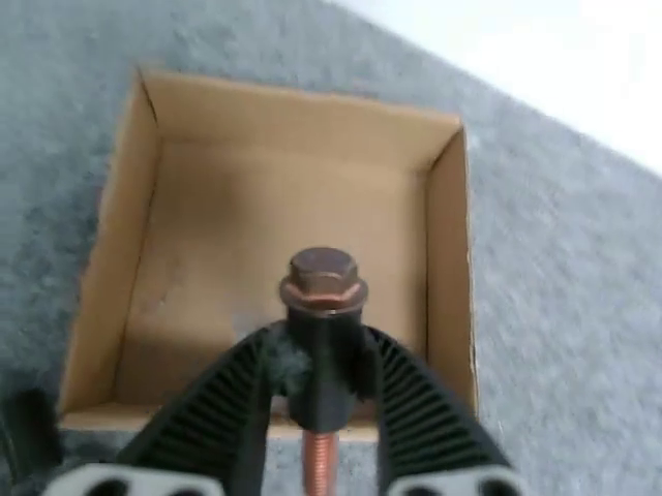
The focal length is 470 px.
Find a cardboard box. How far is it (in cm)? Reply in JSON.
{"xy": [235, 176], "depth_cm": 25.9}
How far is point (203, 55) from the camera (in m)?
0.282
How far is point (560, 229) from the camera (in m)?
0.285
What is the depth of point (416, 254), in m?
0.262
